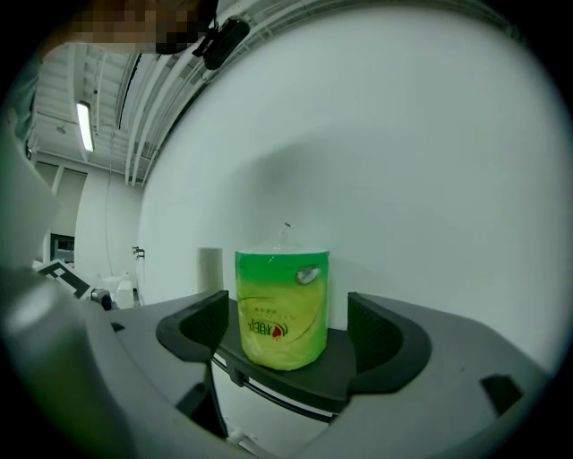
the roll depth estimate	8.8 centimeters
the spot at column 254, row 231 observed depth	22.4 centimeters
